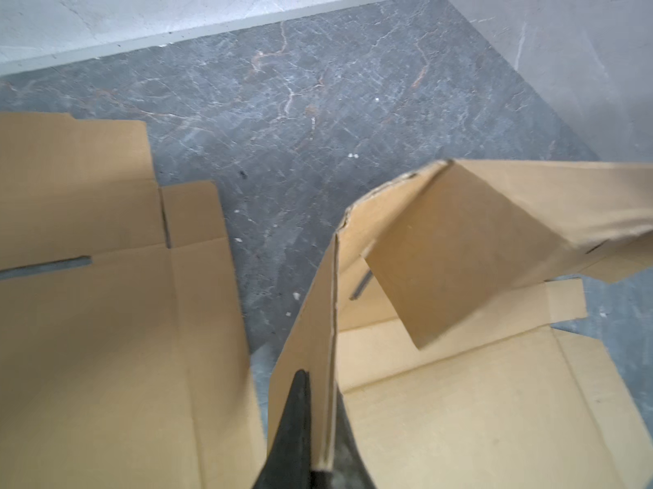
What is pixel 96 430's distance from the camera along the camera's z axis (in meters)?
0.169

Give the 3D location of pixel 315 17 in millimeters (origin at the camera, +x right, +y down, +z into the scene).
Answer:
(-16, -314, 390)

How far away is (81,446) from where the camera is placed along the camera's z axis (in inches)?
6.49

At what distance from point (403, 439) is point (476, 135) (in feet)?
1.296

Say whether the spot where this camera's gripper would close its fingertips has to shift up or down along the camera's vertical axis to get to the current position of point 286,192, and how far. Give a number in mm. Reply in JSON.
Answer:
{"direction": "up", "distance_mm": 96}

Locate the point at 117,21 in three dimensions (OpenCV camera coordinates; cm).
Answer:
(-22.0, -21.9, 26.7)

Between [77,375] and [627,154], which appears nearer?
[77,375]

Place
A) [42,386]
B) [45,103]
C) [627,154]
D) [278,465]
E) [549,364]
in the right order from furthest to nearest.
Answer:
[627,154] → [549,364] → [45,103] → [42,386] → [278,465]

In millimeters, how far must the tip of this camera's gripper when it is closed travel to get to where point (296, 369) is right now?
9

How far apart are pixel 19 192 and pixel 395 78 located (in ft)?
1.438

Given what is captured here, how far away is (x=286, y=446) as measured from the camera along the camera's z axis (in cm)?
6.6

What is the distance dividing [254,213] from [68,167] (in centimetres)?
14.5

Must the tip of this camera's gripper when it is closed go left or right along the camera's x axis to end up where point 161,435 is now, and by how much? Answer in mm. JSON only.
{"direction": "left", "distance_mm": 103}

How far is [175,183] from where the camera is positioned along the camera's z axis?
0.782 ft

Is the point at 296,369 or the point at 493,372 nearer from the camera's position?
the point at 296,369

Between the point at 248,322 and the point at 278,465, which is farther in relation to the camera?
the point at 248,322

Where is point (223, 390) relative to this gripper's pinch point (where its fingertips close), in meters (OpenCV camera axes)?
(-0.069, 0.051, 0.102)

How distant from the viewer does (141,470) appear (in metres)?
0.171

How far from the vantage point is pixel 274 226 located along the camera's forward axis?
0.257 meters

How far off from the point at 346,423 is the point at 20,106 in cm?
33.6

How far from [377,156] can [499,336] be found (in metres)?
0.225

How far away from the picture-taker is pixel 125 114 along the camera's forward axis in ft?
0.795

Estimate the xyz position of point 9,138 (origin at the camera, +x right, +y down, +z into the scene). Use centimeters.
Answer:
(-22.8, -7.1, 18.2)

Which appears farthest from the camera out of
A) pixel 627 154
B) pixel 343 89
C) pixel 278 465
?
pixel 627 154

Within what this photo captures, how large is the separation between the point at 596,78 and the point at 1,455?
87.5cm

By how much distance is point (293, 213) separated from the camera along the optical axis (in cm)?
26.9

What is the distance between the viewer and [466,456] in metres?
0.240
